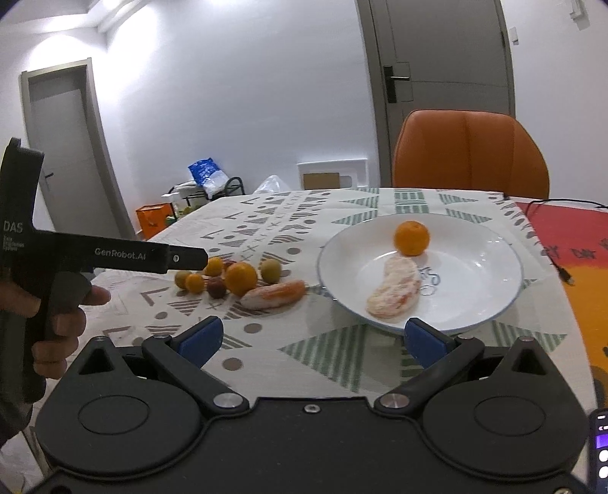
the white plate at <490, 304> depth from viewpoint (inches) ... 8.2
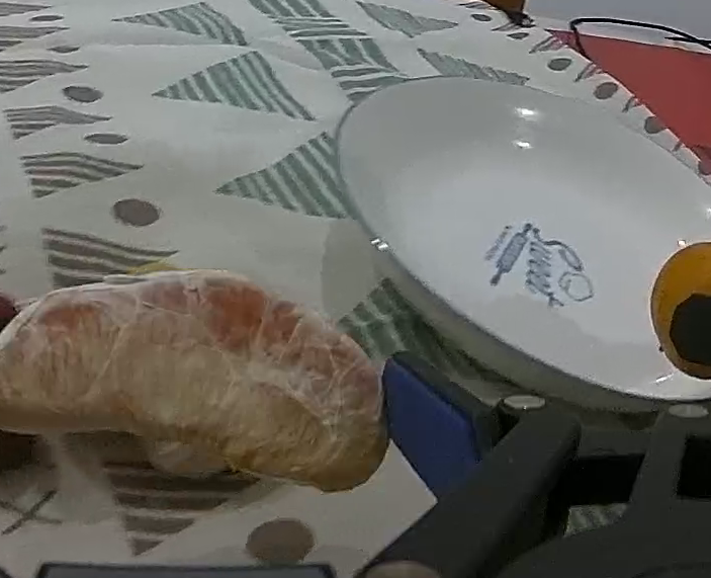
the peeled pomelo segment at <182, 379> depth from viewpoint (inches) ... 5.7
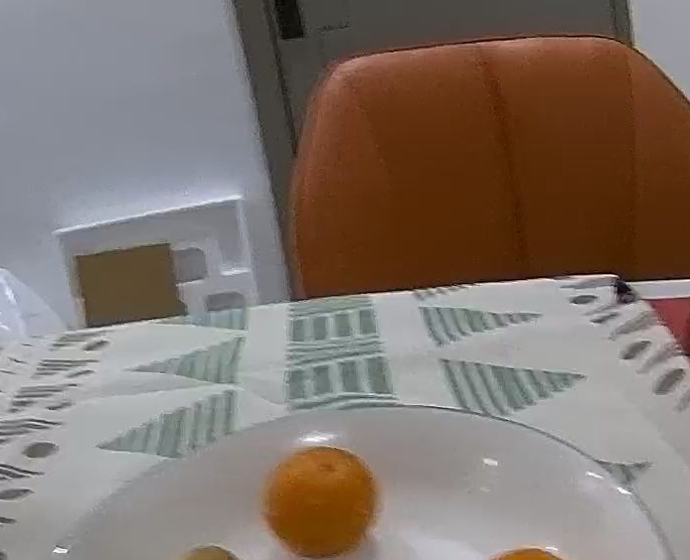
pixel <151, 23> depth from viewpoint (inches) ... 62.4
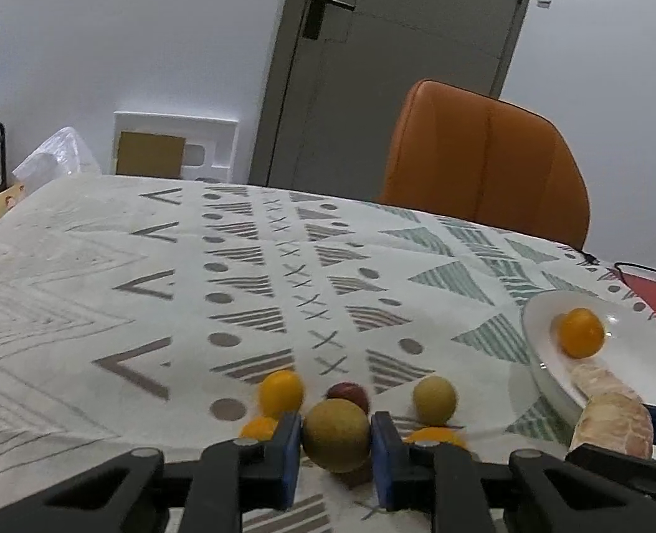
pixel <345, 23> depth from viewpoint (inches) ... 58.5
